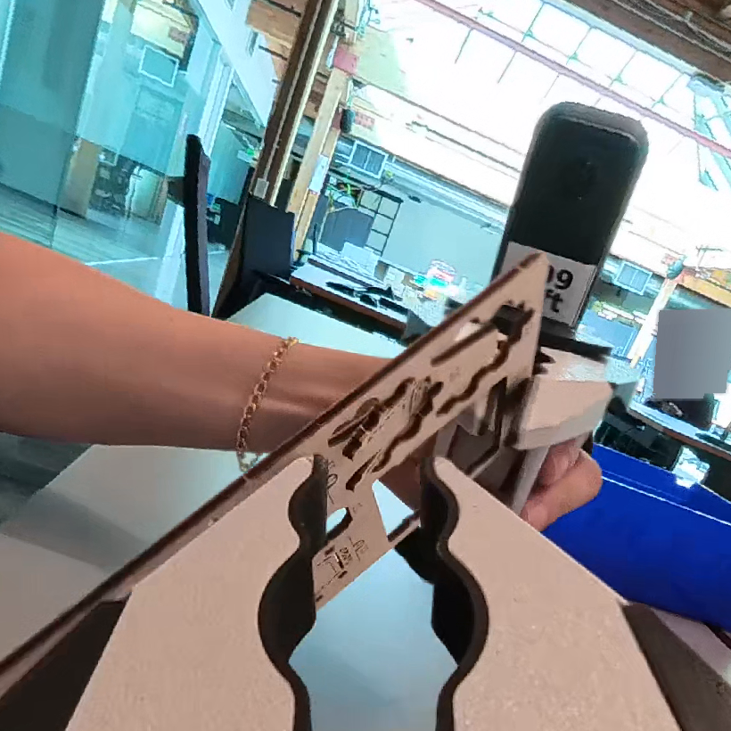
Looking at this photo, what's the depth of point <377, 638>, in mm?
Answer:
390 millimetres
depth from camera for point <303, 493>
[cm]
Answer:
11.7 centimetres
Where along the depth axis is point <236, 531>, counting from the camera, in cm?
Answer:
10.4 centimetres
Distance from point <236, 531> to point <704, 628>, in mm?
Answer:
692 millimetres
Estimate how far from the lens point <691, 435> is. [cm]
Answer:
334.9 centimetres
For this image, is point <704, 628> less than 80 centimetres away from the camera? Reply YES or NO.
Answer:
YES
